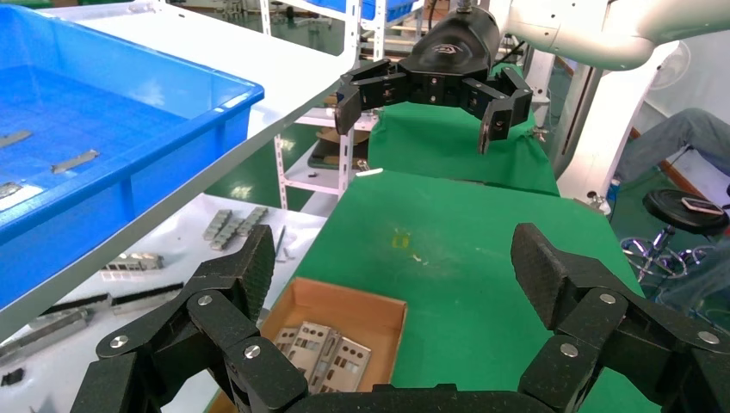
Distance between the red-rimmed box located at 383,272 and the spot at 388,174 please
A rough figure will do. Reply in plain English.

This photo doesn't show any red-rimmed box.

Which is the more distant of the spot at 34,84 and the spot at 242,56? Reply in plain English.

Checking the spot at 34,84 against the spot at 242,56, the farther from the camera turns out to be the spot at 242,56.

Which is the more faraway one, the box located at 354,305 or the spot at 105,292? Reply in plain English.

Of the two, the box located at 354,305 and the spot at 105,292, the farther is the spot at 105,292.

